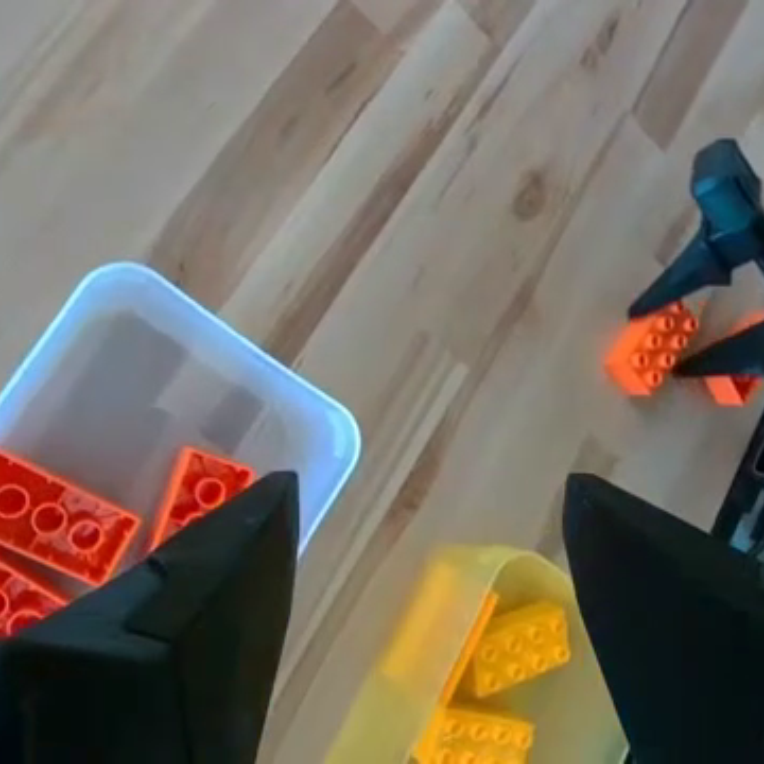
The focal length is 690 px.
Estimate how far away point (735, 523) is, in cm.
49.3
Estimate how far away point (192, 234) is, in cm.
32.9
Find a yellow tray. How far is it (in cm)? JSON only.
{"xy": [561, 701], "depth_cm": 42.6}
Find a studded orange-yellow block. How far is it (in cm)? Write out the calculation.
Pixel: (652, 342)
Endpoints: (621, 386), (678, 305)
Size in pixels = √((678 − 621)² + (386 − 305)²) = 99 px
Actual size ≈ 6.5 cm
Depth = focal length × actual size ÷ size in pixels = 690 × 6.5 ÷ 99 = 45.3 cm
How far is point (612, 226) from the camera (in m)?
0.445
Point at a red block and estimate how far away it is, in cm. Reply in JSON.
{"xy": [213, 478], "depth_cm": 30.4}
